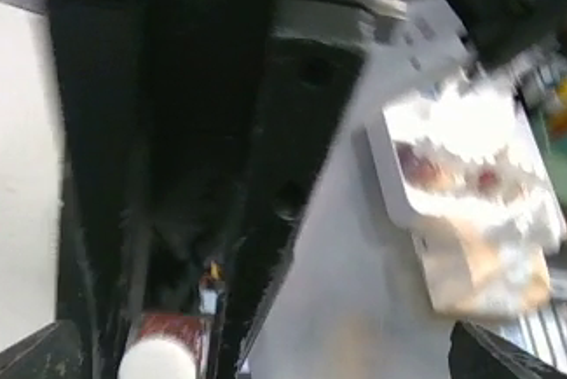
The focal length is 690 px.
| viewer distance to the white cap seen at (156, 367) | 14.7 cm |
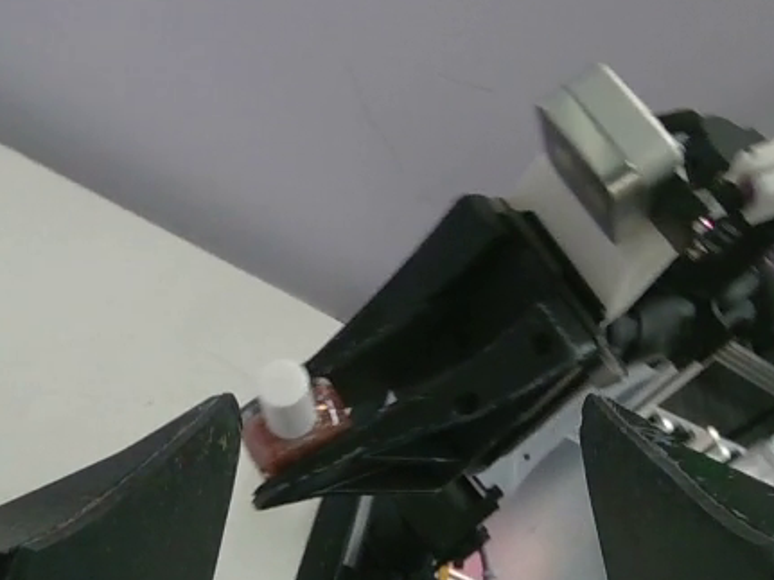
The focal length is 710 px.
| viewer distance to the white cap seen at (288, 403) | 21.3 cm |
